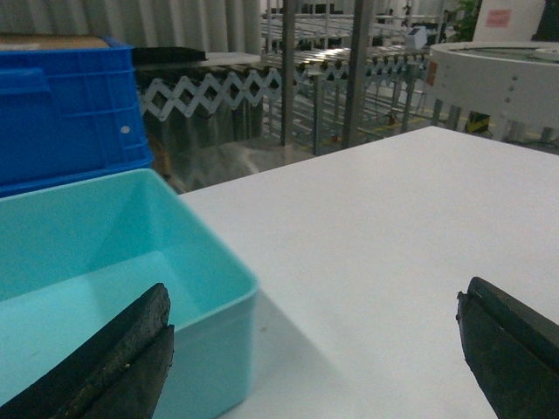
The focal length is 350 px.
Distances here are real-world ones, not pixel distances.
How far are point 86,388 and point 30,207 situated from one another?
369 millimetres

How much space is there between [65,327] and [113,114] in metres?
0.327

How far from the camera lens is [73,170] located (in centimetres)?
52.8

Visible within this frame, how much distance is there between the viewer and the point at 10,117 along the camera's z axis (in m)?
0.462

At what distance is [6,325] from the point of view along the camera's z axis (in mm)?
328

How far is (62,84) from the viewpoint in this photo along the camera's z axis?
472 mm

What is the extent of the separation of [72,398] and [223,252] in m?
0.186

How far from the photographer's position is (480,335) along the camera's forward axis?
91 millimetres

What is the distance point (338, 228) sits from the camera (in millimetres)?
493

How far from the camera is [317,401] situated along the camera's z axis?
268 millimetres

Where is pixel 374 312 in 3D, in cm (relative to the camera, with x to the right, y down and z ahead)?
(8.6, 9.3, 34.8)

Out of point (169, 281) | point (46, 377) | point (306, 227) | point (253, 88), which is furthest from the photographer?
point (253, 88)

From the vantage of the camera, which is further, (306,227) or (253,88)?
(253,88)

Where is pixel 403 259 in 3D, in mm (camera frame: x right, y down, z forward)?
(140, 50, 426)

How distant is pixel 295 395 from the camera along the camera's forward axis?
0.892 ft

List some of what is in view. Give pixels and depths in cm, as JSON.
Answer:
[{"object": "blue box", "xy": [104, 263], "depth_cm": 40.2}]

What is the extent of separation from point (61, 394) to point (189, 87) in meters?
1.443

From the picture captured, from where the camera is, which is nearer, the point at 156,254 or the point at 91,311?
the point at 91,311
